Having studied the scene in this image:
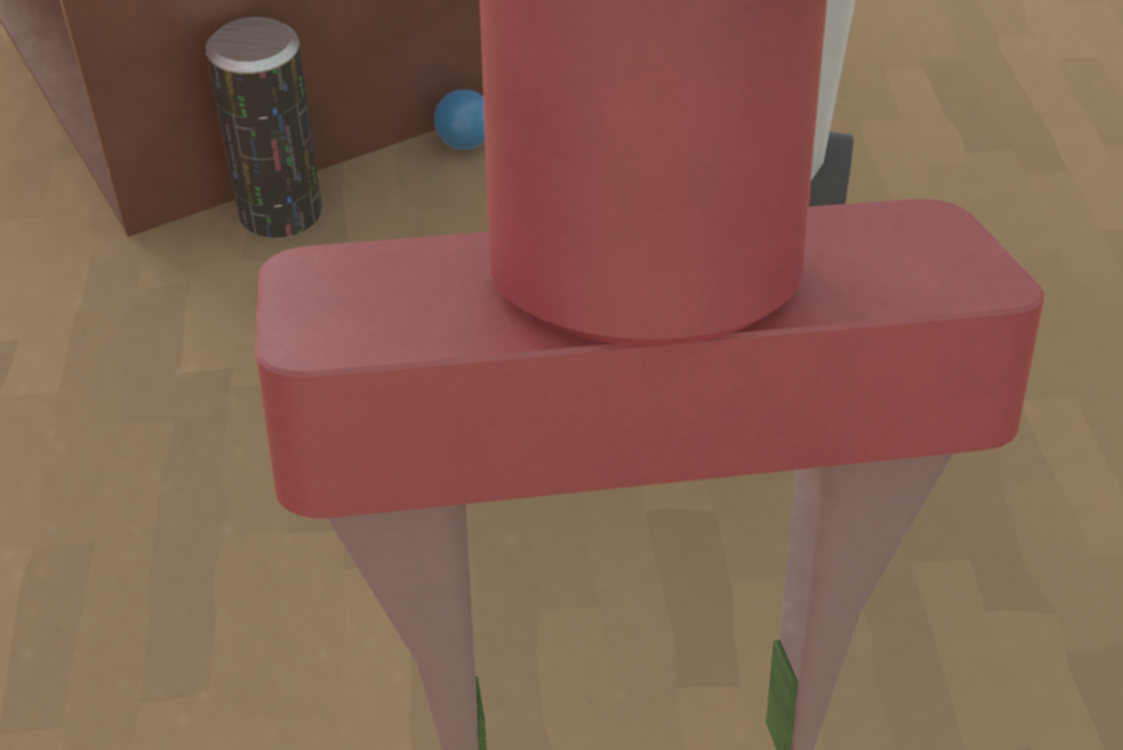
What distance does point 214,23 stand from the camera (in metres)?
0.832

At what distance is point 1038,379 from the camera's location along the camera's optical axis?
0.827 meters

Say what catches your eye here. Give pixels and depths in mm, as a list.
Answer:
- ball (461, 119): 934 mm

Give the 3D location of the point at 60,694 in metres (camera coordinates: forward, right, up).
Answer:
(0.677, -0.239, -0.152)

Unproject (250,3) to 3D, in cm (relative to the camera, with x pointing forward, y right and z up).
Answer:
(83.6, -18.3, 21.9)

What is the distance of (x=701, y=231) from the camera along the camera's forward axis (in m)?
0.221

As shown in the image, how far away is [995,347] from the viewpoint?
0.247 m

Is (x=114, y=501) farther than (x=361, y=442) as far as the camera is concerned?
Yes

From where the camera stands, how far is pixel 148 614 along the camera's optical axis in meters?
0.709

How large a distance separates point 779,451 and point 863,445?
0.016m

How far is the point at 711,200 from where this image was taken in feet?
0.718

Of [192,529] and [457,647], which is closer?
[457,647]

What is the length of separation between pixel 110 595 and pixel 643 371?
21.52 inches

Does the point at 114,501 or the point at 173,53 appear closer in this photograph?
the point at 114,501

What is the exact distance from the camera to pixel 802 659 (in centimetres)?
30.2

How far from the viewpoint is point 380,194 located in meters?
0.931

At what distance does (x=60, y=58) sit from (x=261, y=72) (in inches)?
11.49

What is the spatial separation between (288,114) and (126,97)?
9.6 cm
